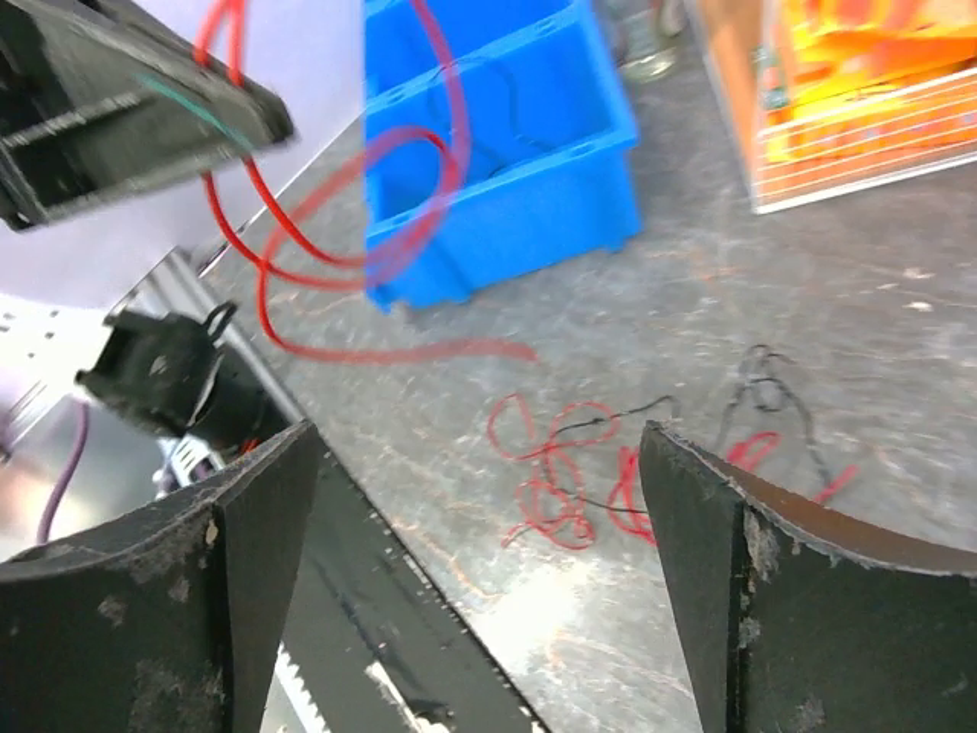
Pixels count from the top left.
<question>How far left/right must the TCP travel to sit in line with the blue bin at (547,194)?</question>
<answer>Right by 5.0 cm</answer>
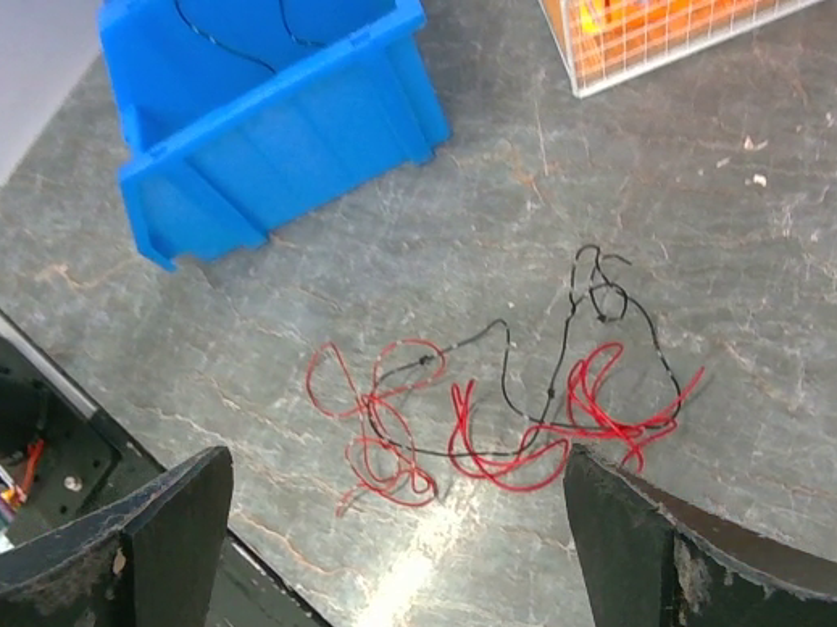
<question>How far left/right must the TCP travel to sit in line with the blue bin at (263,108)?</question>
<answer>Left by 7.6 cm</answer>
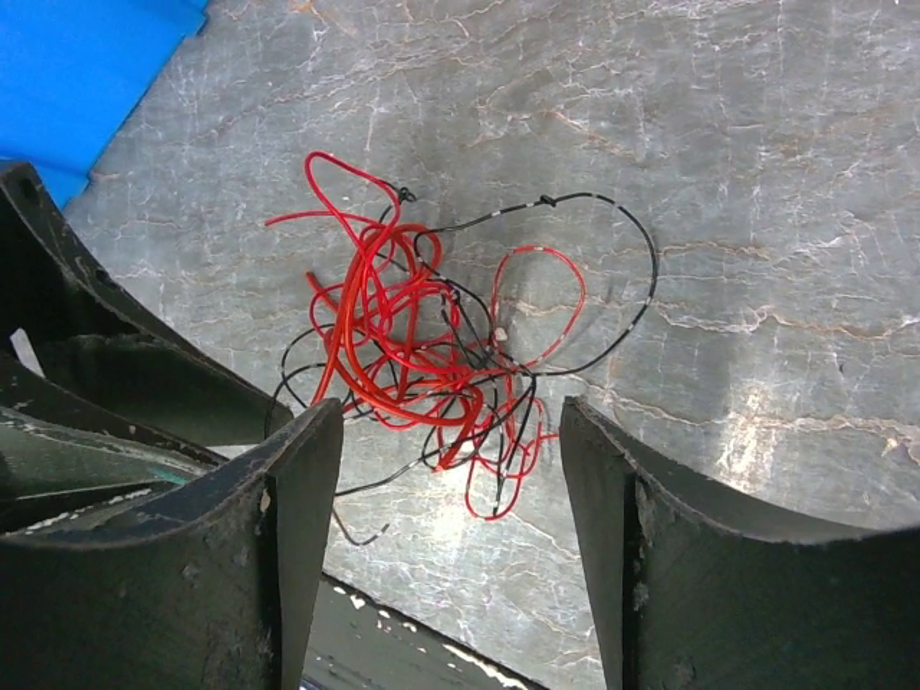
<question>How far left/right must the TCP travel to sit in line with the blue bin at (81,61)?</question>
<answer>Left by 20.8 cm</answer>
